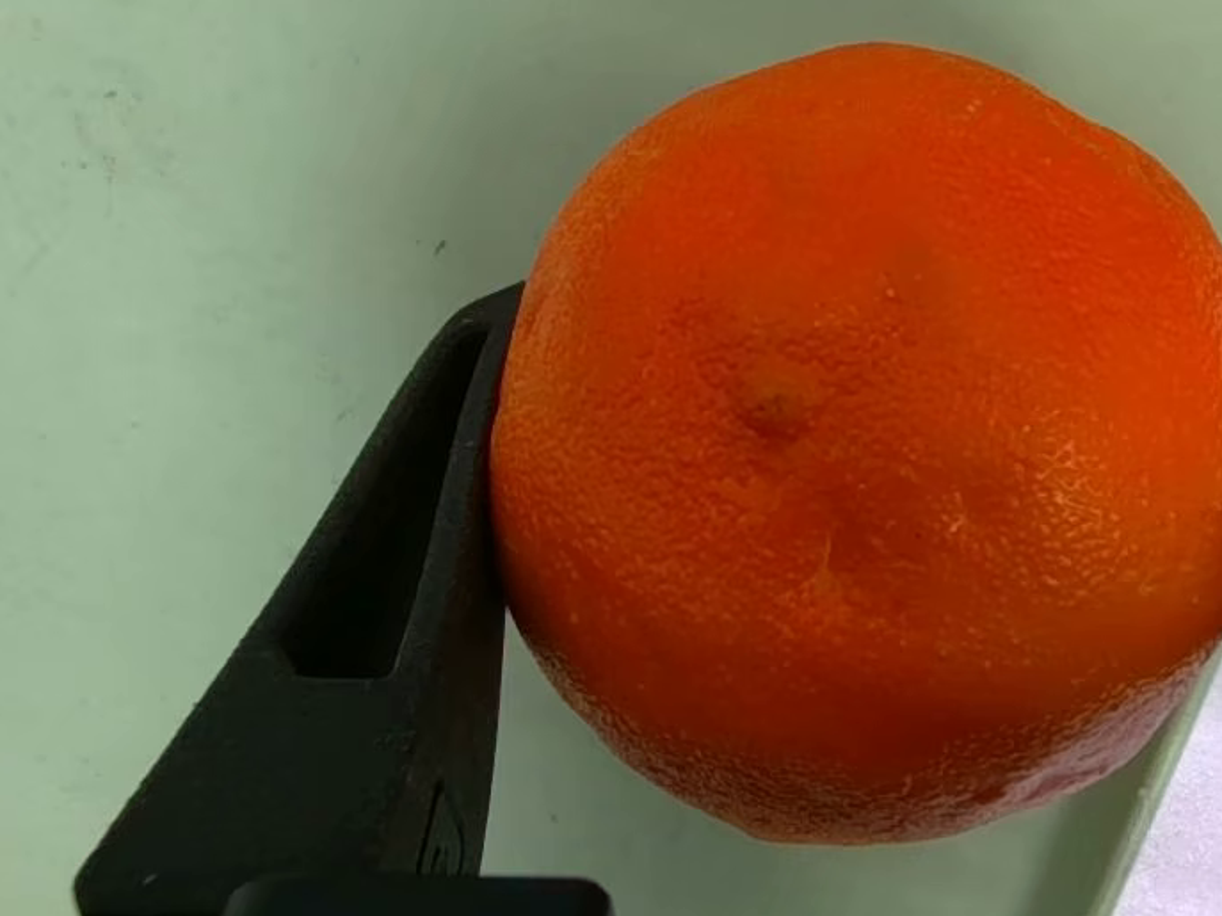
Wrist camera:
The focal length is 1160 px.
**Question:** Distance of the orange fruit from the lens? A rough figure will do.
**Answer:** The orange fruit has a depth from the camera of 0.08 metres.

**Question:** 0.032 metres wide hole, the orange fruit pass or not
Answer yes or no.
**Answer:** No.

